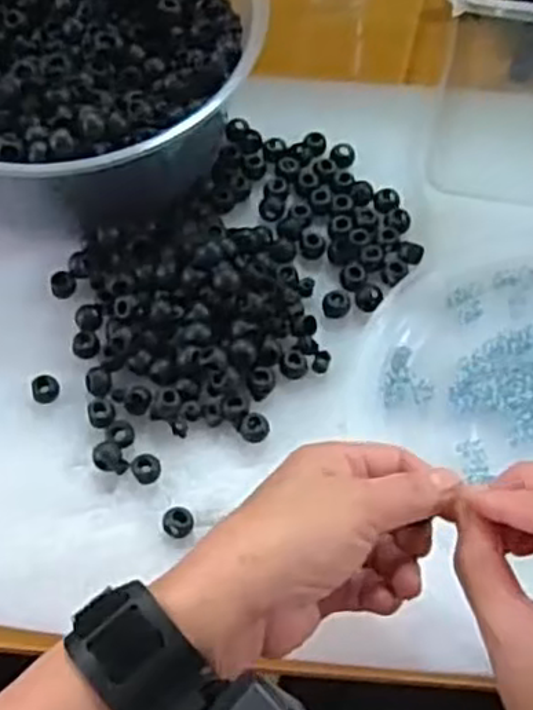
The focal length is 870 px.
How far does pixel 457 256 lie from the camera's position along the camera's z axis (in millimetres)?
557

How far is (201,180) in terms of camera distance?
56.6 centimetres

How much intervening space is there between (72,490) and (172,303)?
12.4 centimetres

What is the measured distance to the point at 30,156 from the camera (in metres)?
0.474

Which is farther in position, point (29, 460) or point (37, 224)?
point (37, 224)

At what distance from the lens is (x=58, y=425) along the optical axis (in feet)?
1.629

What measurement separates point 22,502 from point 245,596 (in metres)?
0.198

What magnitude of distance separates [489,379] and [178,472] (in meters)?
0.187

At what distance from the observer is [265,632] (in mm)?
342

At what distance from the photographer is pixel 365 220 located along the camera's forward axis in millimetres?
566

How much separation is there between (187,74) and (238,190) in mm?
78

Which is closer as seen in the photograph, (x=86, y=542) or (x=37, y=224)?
(x=86, y=542)

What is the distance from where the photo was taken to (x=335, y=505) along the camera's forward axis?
0.353m

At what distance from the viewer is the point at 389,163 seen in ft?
1.938

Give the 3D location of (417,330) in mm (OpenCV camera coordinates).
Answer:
(88, -13, 530)

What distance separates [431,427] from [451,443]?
0.014 m

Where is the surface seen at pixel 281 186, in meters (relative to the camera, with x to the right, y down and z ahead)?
(0.008, -0.110, 0.579)

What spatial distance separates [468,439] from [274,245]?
166 millimetres

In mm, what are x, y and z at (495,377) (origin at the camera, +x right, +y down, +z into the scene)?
(130, 14, 516)

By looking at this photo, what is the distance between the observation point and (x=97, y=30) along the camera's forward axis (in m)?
0.556
